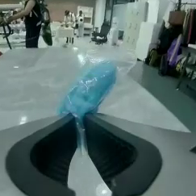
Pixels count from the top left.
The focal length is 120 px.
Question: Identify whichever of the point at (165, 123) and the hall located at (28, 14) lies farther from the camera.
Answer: The hall located at (28, 14) is deeper.

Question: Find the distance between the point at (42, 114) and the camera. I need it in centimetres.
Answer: It's about 30.9 cm away.

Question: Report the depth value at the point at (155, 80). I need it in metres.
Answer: Looks like 2.235 m.

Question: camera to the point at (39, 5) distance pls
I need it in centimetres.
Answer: Roughly 126.7 cm from the viewpoint.

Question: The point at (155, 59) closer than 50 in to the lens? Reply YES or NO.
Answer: NO

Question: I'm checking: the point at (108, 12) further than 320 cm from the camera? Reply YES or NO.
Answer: YES

